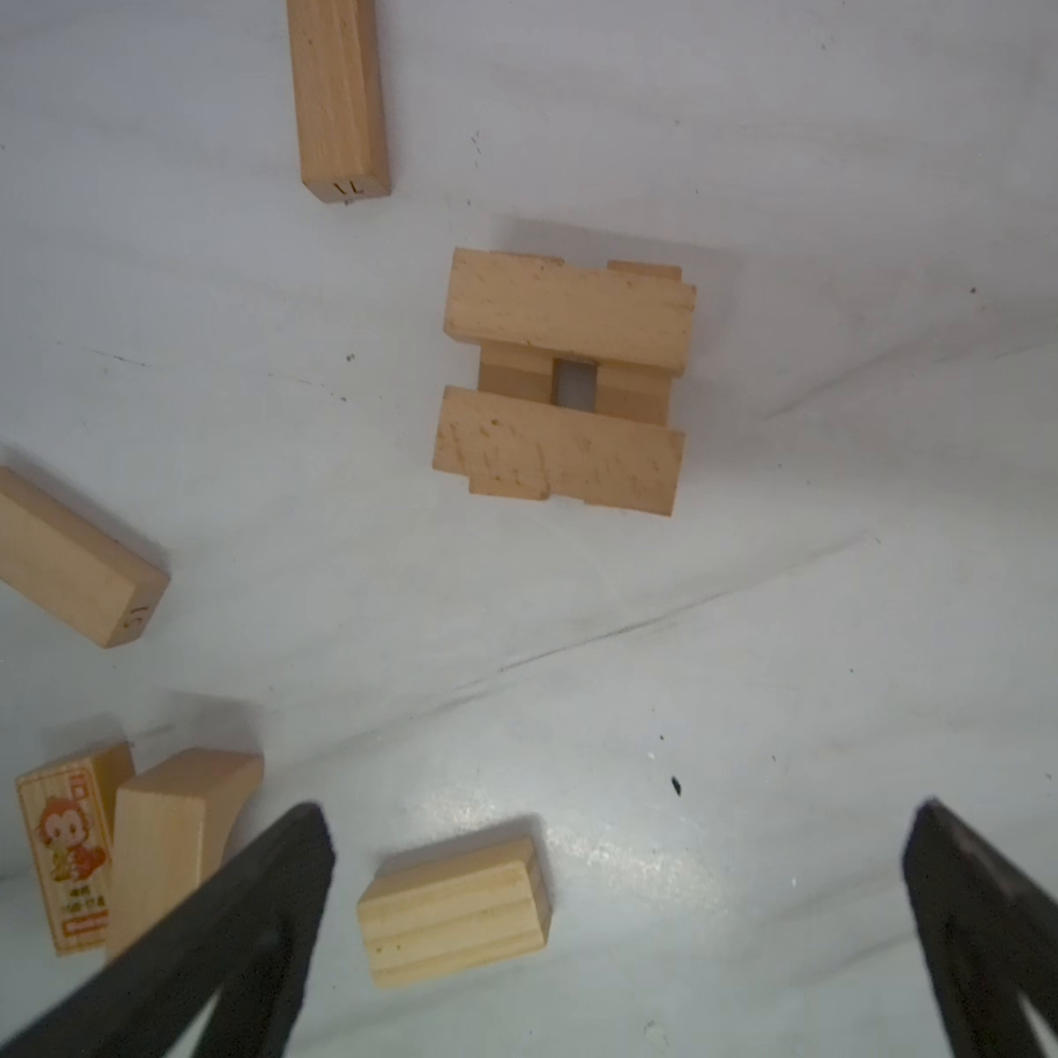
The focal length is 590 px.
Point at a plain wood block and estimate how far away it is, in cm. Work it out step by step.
Position in the image: (349, 82)
Endpoints: (295, 102), (381, 94)
Apparent size = sqrt((381 - 295)^2 + (102 - 94)^2) = 86 px
Actual size: about 2.8 cm
Distance = focal length * actual size / apparent size = 590 * 2.8 / 86 = 19.2 cm
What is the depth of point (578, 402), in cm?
20.4
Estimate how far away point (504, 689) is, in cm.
21.0
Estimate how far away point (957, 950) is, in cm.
8.2
